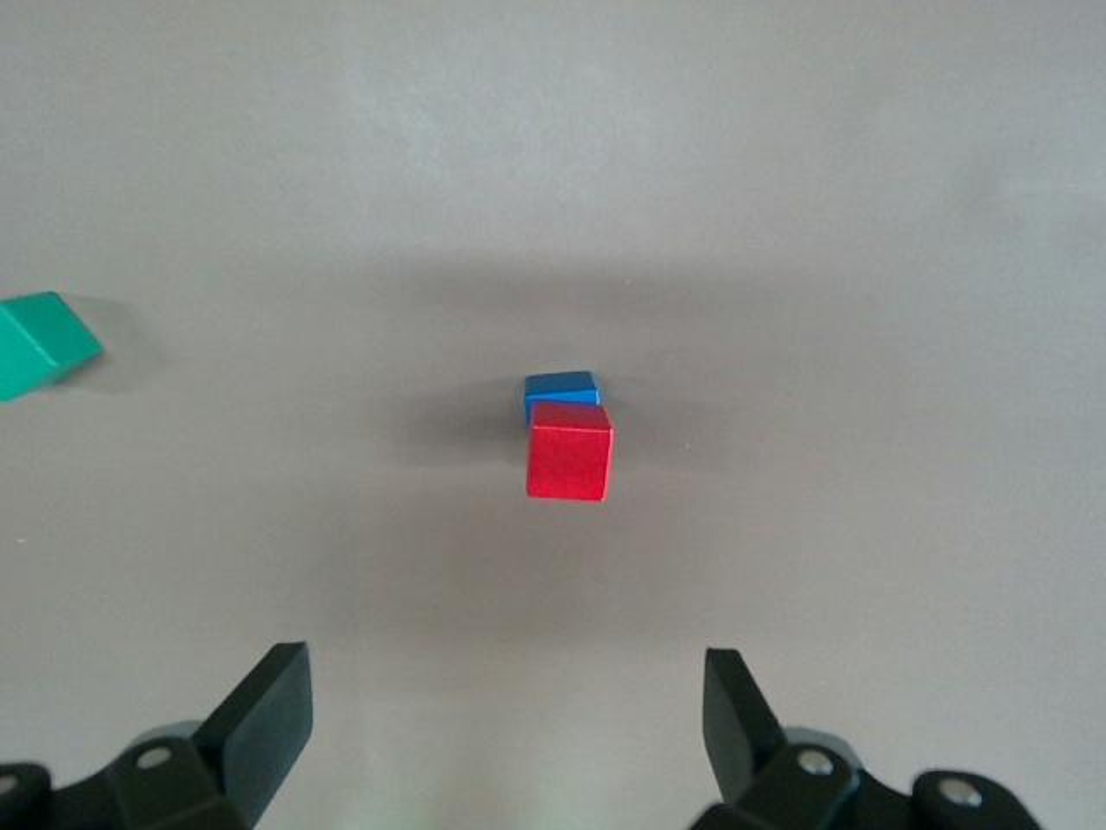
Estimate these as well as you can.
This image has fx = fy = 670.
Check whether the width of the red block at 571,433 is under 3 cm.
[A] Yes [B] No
[B]

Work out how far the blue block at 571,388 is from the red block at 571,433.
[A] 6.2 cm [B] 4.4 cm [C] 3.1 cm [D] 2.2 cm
[A]

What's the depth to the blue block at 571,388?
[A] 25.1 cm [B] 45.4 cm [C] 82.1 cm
[B]

